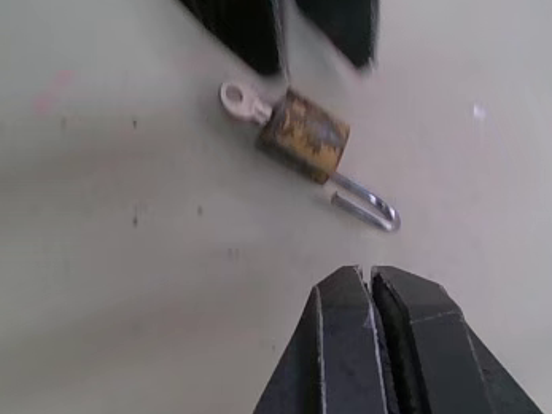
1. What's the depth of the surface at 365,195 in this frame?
199 mm
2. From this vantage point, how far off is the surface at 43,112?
173 mm
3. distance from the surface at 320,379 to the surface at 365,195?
136 mm
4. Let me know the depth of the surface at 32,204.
160 mm
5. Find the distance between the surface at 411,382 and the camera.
66 mm
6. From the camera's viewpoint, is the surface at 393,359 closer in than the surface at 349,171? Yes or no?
Yes
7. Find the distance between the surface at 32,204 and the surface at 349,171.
93 mm
